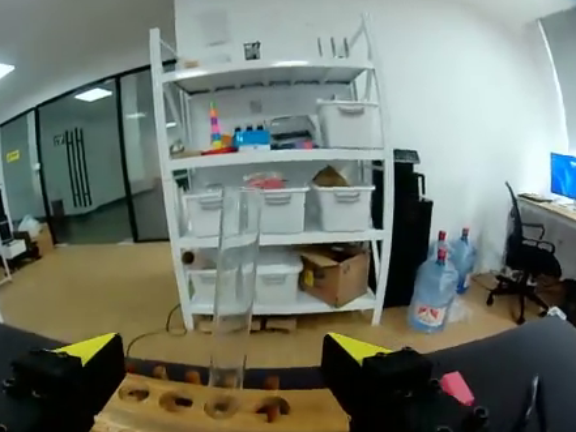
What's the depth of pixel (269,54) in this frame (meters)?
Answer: 1.64
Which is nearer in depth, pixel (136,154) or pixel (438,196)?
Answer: pixel (438,196)
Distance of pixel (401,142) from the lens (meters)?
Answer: 1.81
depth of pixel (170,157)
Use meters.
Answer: 1.31
